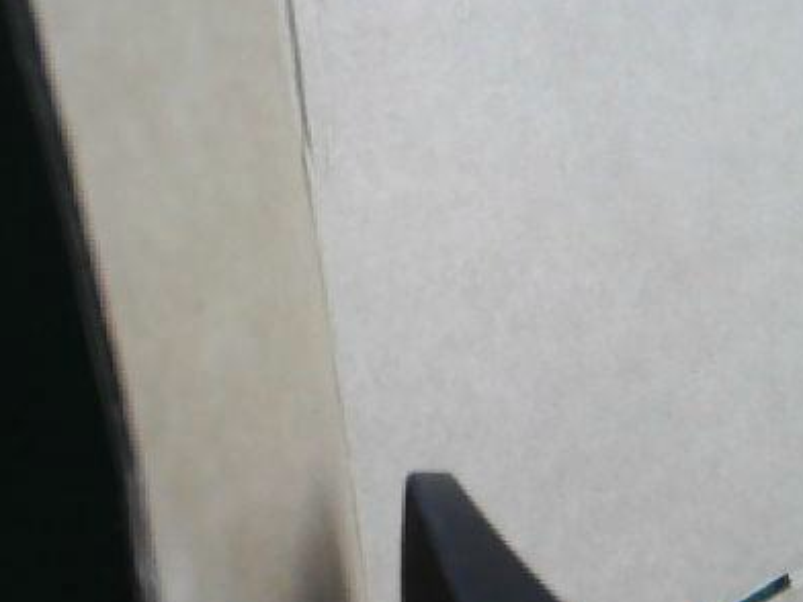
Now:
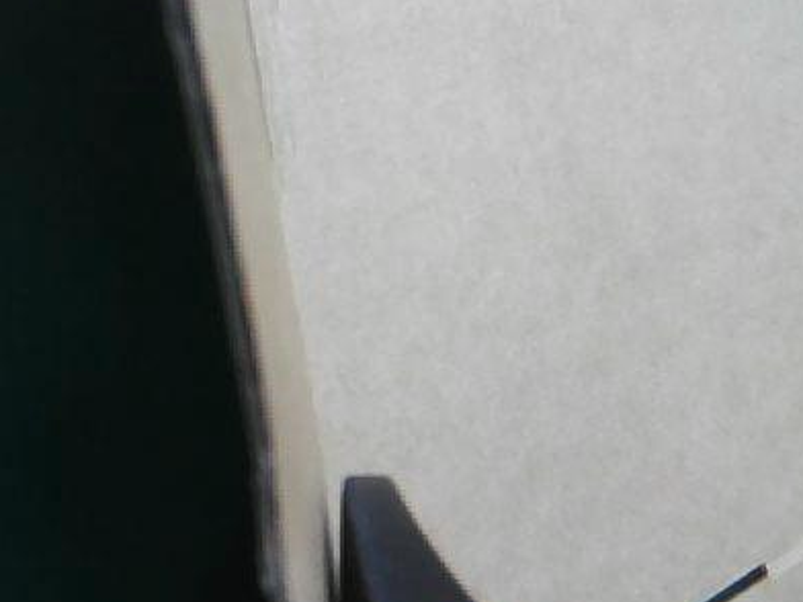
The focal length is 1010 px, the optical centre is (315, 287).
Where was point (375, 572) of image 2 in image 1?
on the gripper
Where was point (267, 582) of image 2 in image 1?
on the gripper
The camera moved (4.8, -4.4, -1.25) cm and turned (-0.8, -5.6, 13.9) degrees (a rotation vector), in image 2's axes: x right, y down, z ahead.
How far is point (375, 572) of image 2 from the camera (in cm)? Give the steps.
Match in image 1: it moves with the camera, so can't triangulate
Estimated depth ≈ 9.2 cm
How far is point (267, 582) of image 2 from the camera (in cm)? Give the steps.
Match in image 1: it moves with the camera, so can't triangulate
Estimated depth ≈ 9.1 cm
